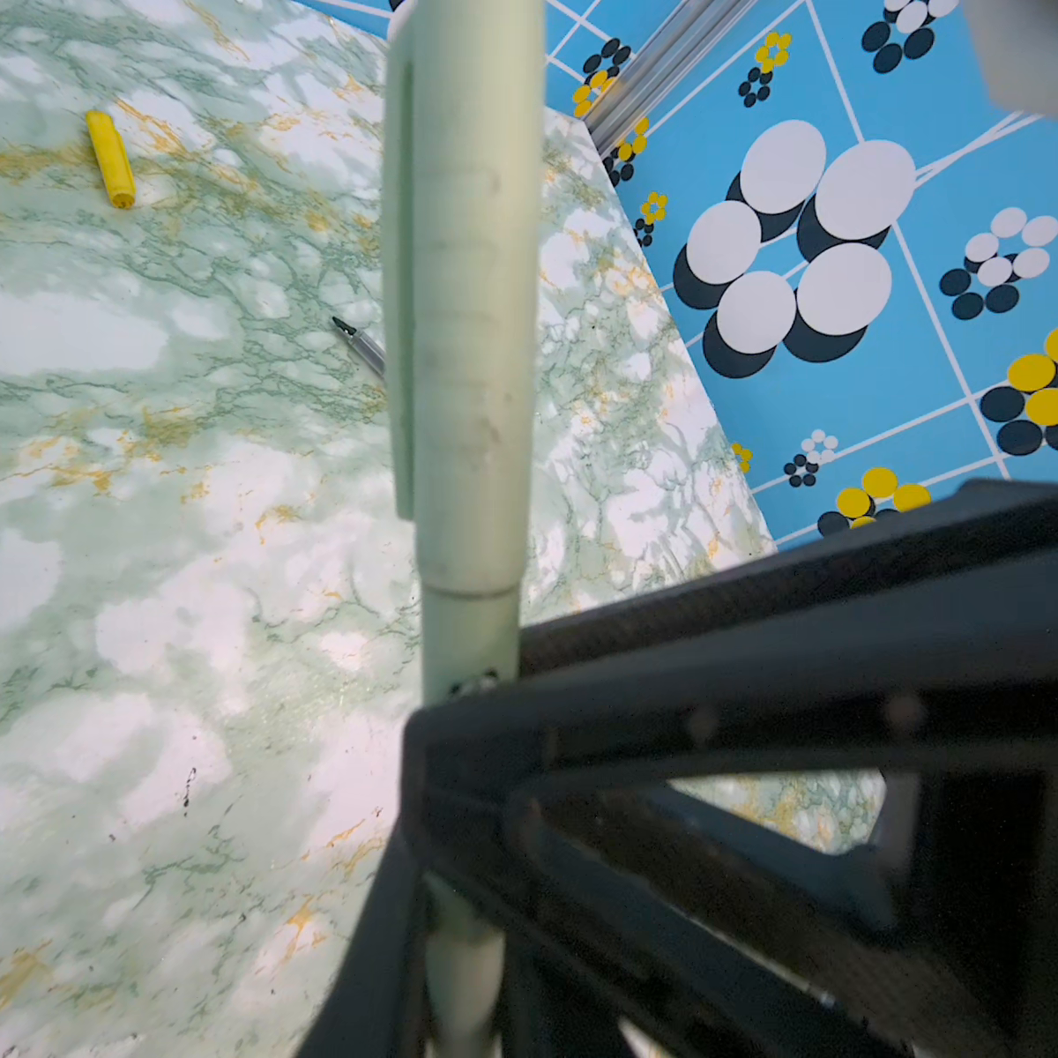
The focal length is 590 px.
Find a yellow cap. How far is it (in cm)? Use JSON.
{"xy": [110, 157], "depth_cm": 27.1}
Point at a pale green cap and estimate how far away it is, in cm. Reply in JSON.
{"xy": [463, 302], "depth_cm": 5.6}
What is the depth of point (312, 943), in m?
0.22
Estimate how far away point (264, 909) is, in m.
0.21
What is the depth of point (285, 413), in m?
0.29
